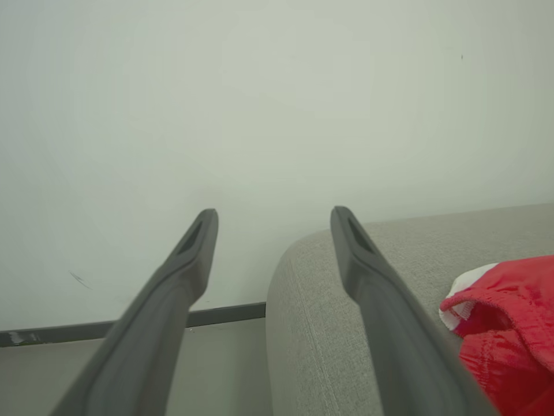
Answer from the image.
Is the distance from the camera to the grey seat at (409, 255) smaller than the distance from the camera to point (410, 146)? yes
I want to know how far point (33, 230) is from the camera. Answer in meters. 0.610 meters
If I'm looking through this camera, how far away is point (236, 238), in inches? 27.4 inches
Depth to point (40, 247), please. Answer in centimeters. 62.5 centimeters
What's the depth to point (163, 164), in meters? 0.609 meters
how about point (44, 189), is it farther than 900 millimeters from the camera no
